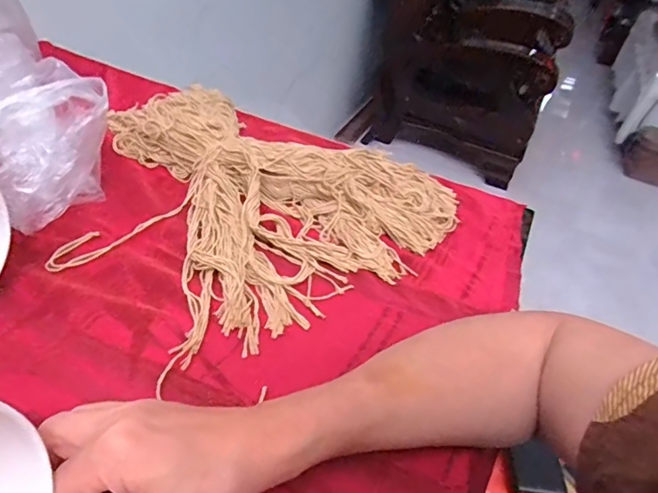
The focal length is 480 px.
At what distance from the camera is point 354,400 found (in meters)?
0.284

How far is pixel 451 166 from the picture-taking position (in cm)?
234.9

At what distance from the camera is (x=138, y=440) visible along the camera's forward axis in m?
0.242

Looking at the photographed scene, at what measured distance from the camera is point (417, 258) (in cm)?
47.0

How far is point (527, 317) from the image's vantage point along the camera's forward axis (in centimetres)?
34.0

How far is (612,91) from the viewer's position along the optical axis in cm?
236.0

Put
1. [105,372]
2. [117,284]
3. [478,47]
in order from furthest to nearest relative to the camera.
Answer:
[478,47] → [117,284] → [105,372]

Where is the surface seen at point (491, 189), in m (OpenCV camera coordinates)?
(0.745, -0.264, 2.185)

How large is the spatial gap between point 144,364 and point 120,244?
134 mm

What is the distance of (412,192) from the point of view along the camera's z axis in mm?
516

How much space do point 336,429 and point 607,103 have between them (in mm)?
2694

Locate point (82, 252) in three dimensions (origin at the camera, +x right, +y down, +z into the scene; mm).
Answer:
(-222, 5, 429)

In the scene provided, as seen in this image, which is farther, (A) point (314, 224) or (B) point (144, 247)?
(A) point (314, 224)

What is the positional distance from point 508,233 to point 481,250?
0.048 meters

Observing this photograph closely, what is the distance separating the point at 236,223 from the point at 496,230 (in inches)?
10.97

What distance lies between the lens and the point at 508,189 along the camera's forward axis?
2.196m

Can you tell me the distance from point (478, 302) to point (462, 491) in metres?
0.179

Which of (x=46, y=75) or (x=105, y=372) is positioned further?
(x=46, y=75)

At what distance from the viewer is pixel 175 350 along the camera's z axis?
36.1 cm

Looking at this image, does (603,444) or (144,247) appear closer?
(603,444)

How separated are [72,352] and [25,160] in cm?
18.3

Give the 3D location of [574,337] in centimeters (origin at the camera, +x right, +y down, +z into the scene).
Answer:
(15.7, 5.8, 30.5)

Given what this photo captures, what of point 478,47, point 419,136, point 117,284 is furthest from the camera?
point 419,136
